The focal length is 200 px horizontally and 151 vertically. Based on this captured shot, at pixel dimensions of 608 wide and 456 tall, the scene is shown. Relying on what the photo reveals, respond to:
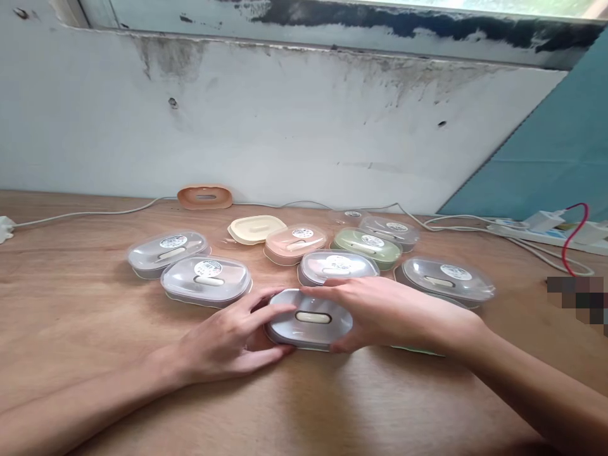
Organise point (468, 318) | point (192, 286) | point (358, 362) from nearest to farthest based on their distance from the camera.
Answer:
point (468, 318)
point (358, 362)
point (192, 286)

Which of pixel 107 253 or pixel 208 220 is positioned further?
pixel 208 220

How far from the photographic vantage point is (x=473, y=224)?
66.7 centimetres

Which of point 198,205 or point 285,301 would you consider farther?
point 198,205

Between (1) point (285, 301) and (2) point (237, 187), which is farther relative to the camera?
(2) point (237, 187)

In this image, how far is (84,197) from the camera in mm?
494

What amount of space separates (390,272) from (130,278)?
482 mm

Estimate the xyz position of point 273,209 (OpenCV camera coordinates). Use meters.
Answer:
(-0.090, -0.070, 0.577)

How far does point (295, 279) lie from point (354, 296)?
15.8 cm

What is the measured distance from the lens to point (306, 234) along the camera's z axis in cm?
41.0

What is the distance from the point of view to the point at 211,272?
0.955 ft

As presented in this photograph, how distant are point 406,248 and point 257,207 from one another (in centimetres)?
40.3

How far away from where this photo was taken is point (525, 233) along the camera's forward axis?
0.615 metres

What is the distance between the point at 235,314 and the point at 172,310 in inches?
4.97

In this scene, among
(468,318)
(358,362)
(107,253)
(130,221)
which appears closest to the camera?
(468,318)

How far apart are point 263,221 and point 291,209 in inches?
6.02

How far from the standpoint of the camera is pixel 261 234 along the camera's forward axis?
1.389 feet

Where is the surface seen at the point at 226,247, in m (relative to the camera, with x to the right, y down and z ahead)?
(-0.169, 0.056, 0.416)

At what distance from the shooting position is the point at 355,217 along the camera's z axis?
0.573 meters

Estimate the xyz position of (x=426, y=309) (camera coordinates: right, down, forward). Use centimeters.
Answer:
(10.4, 9.3, 18.9)

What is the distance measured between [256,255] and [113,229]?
0.351 m

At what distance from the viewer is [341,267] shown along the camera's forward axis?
341mm

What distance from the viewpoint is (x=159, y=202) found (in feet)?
1.726
